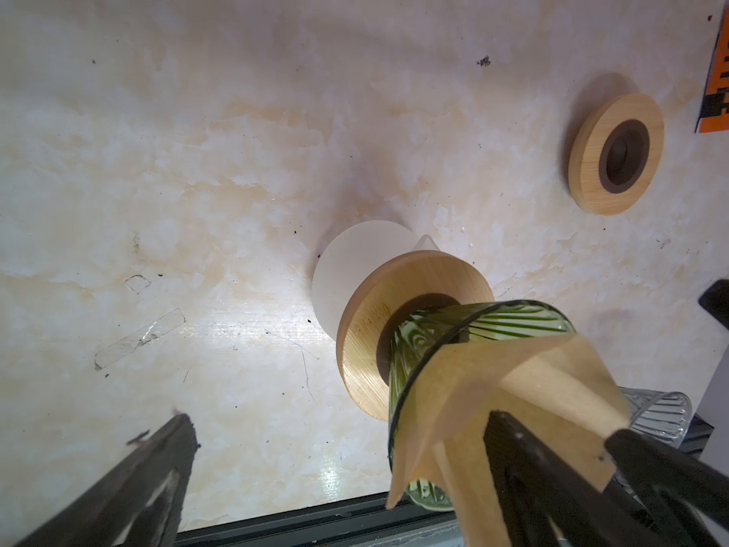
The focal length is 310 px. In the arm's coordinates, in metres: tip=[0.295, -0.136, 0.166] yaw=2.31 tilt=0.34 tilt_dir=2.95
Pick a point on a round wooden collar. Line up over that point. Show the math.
Round wooden collar: pixel (620, 137)
Spot straight below the gripper: (278, 276)
Offset right in the picture ≈ 0.312 m
Offset up in the picture ≈ 0.102 m
Picture right, in the arm's axes = (cos(yaw), sin(yaw)) = (cos(2.31), sin(2.31)) = (-0.674, 0.739)
Picture up, in the arm's axes = (-sin(yaw), cos(yaw)) = (-0.739, -0.674)
Move = offset right × picture right + offset up × picture up = 0.312 × (-0.674, 0.739) + 0.102 × (-0.739, -0.674) = (-0.286, 0.162) m
Goal = tip + move = (0.295, -0.136) + (-0.286, 0.162) = (0.009, 0.026) m
Length of the move = √((-0.286)² + 0.162²) = 0.329 m
Lined up before moving (within 0.02 m)? 0.329 ≥ 0.02, so no
